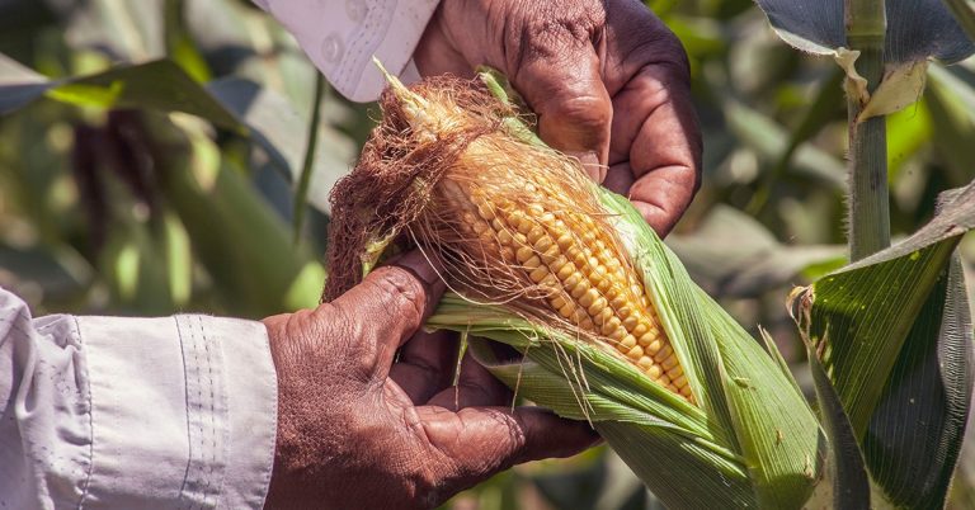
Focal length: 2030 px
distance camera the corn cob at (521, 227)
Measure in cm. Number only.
81.6
